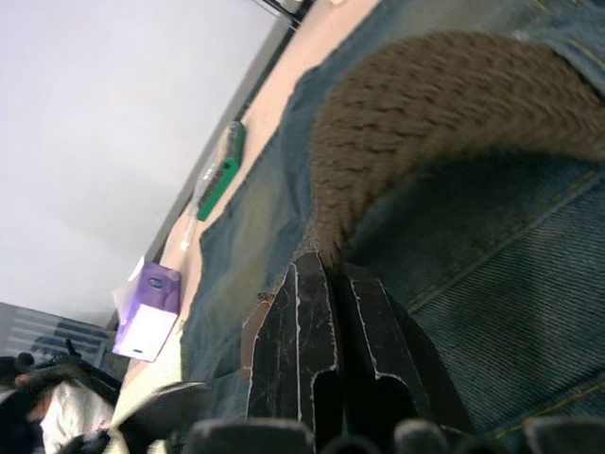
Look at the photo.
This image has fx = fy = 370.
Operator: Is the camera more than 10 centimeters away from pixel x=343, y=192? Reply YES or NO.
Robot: NO
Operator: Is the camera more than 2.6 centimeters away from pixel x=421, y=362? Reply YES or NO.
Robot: YES
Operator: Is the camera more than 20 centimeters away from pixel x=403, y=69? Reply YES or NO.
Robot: NO
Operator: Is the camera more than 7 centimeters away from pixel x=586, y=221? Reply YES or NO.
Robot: YES
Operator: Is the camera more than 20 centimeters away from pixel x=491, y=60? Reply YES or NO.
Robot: NO
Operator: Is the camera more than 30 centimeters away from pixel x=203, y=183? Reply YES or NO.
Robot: YES
